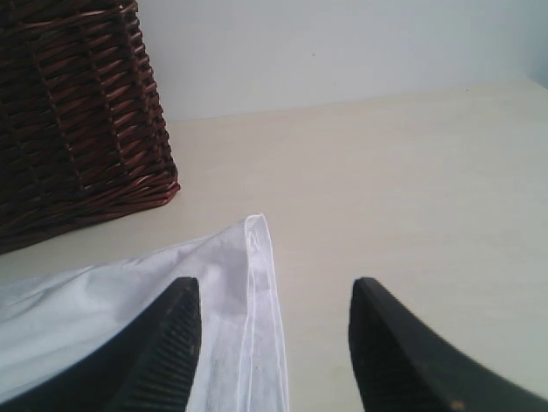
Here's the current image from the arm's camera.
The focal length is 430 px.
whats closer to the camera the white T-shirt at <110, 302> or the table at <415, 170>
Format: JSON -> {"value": "white T-shirt"}
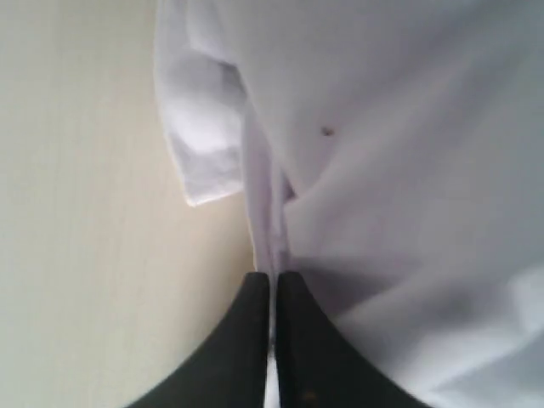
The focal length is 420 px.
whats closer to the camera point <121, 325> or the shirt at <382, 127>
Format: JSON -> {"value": "shirt at <382, 127>"}
